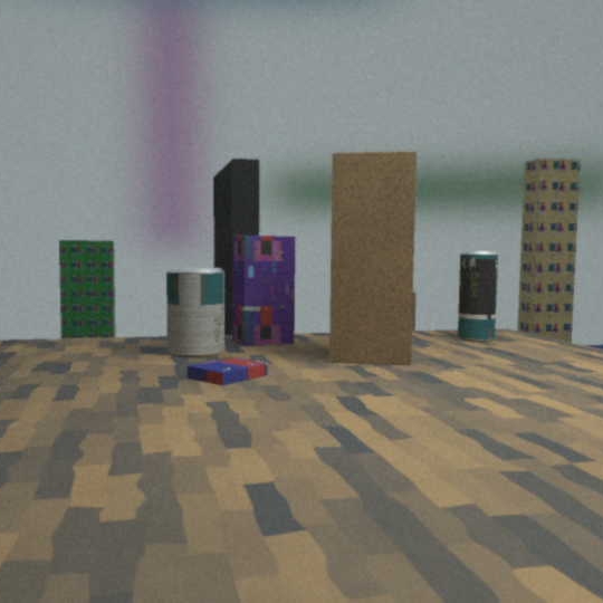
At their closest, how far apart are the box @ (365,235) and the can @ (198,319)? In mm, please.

137 millimeters

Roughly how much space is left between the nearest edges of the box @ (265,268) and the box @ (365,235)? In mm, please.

77 millimeters

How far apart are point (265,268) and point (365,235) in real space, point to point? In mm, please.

184 millimeters

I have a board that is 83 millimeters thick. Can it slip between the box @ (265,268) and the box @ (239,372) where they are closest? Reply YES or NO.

YES

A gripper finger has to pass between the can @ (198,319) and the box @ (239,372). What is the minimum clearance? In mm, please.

78 millimeters

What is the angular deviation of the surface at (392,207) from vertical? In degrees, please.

0°

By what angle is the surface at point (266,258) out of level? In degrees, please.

90°

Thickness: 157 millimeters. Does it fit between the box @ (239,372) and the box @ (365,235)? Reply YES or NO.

NO

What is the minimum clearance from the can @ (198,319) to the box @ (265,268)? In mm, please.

46 millimeters

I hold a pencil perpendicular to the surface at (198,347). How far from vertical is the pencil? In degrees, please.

90°

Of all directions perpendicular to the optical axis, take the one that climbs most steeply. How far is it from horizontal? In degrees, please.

85°

